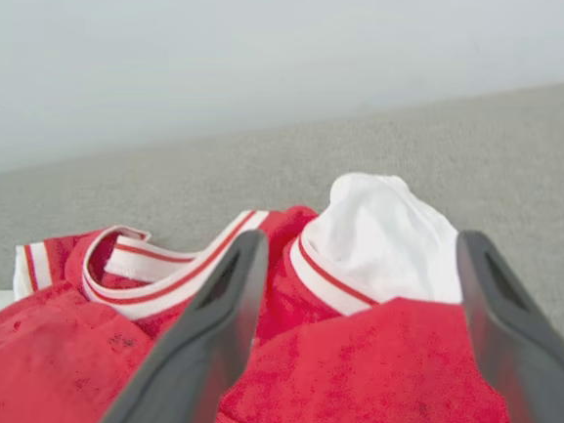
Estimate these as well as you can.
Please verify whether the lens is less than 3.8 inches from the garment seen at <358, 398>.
No.
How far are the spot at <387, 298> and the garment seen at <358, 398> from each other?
Approximately 2.2 inches.
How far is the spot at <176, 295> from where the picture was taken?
Approximately 10.4 inches.
